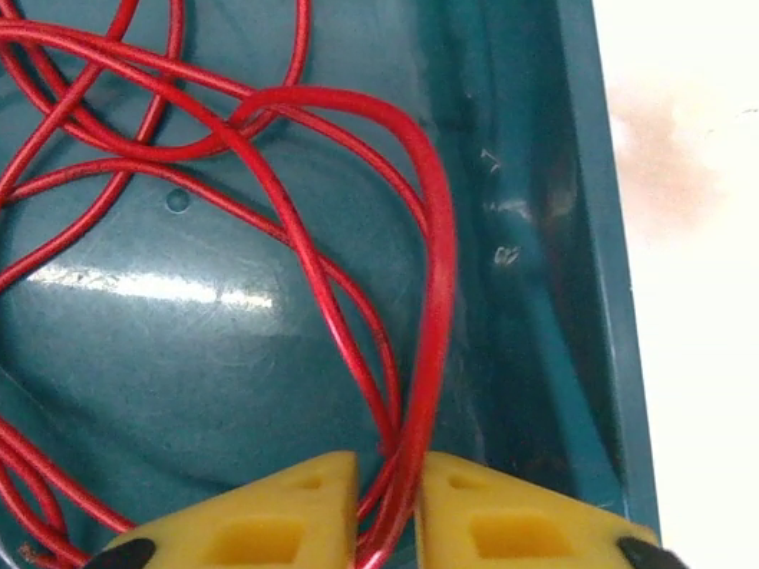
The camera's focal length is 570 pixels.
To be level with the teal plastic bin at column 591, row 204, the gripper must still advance 1.2 cm.
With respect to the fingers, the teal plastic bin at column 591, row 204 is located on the right.
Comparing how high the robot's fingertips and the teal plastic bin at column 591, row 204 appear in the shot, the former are lower.
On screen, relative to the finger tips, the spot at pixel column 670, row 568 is lower.
